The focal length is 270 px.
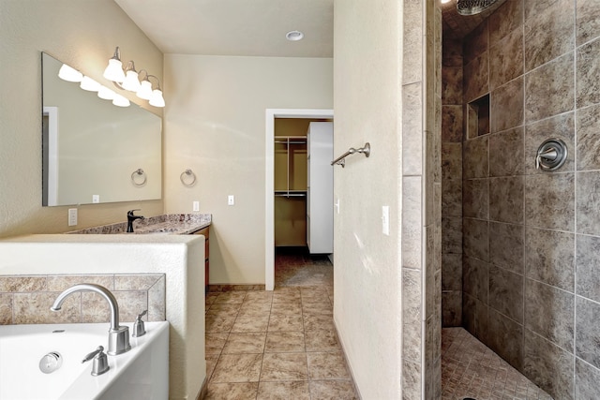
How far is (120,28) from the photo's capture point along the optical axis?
2408mm

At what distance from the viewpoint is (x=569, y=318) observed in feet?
4.53

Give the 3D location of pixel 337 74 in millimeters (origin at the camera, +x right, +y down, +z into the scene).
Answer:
(296, -980, 2137)

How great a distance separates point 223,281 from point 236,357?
4.52ft

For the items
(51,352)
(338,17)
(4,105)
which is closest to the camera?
(51,352)

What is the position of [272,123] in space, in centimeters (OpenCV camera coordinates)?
(-33, -90, 322)

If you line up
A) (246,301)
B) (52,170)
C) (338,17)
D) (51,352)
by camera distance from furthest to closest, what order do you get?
(246,301)
(338,17)
(52,170)
(51,352)

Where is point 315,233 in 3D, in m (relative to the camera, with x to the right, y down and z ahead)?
(0.24, 0.52, 4.22)

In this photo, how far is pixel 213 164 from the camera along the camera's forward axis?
3.21 meters

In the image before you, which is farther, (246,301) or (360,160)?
(246,301)

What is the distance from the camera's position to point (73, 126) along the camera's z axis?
1915 millimetres

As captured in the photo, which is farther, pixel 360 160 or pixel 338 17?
pixel 338 17

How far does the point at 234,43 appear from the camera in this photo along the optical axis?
2.95m

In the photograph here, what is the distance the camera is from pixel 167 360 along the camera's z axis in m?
1.29

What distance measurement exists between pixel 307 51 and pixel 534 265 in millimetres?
2862

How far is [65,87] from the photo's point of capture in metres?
1.82

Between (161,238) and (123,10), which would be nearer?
(161,238)

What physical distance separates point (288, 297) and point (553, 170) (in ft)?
8.21

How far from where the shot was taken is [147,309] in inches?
51.0

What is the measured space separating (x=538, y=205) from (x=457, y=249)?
74cm

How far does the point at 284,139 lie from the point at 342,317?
3.92 m

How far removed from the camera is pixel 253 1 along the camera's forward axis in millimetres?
2291

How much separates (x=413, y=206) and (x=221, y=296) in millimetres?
2742
